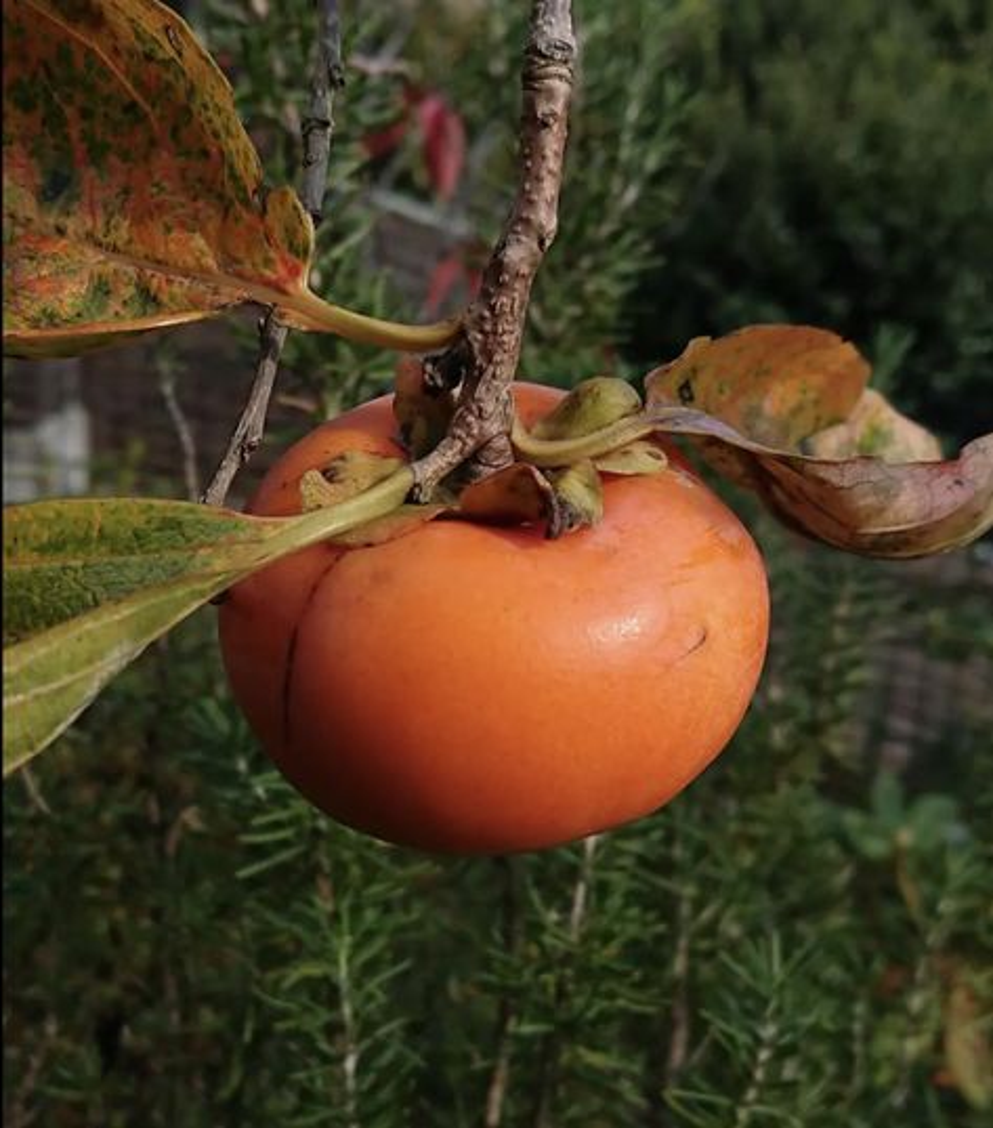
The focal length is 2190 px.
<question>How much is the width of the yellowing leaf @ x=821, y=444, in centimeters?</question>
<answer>2.6 cm</answer>
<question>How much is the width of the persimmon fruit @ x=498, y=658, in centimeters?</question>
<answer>7.2 cm</answer>
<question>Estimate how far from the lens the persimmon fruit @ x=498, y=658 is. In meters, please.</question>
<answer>0.290 m</answer>
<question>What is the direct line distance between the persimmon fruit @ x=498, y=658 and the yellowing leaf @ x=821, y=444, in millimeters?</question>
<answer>86 mm</answer>
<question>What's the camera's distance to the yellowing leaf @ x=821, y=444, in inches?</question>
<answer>13.8 in</answer>
